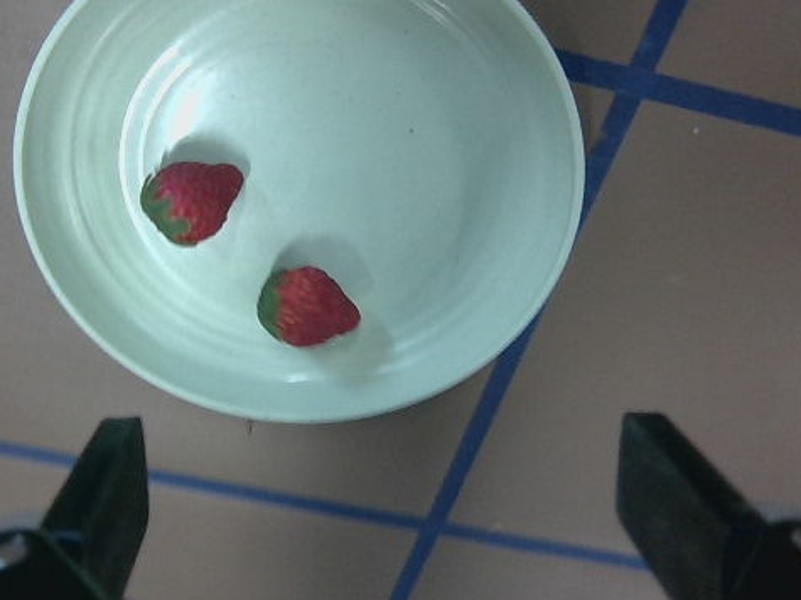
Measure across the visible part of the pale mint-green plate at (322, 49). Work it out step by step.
Actual size ≈ 19.2 cm
Opposite edges: (14, 163), (582, 163)
Apparent size = 582 - 14 = 568 px
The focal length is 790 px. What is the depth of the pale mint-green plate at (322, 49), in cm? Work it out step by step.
Depth = focal length * actual size / apparent size = 790 * 19.2 / 568 = 26.7 cm
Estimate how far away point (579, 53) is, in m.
0.273
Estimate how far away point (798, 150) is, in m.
0.289
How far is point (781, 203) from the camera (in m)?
0.300
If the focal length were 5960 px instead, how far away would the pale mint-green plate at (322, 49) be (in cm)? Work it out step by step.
Depth = focal length * actual size / apparent size = 5960 * 19.2 / 568 = 201.5 cm
